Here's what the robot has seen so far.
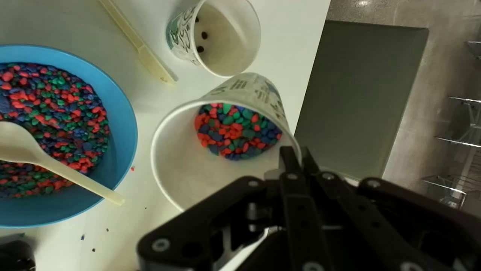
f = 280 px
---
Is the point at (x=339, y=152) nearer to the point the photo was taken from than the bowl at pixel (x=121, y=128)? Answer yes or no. no
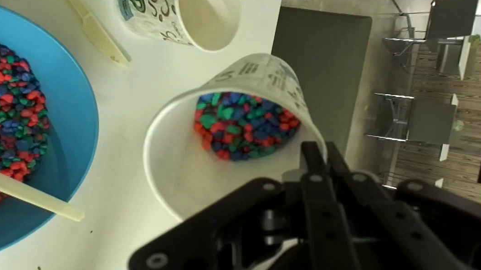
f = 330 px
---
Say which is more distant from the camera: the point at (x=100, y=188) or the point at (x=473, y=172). the point at (x=473, y=172)
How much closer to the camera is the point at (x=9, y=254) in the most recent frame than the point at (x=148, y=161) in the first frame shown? 0.077m
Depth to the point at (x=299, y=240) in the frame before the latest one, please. 0.079m
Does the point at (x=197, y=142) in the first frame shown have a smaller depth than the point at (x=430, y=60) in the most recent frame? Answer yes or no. yes
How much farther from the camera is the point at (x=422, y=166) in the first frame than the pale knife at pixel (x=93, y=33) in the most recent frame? 3.006m
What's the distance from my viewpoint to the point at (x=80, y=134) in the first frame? 0.306m
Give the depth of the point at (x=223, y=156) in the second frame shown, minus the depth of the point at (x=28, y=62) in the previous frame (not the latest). -0.048m
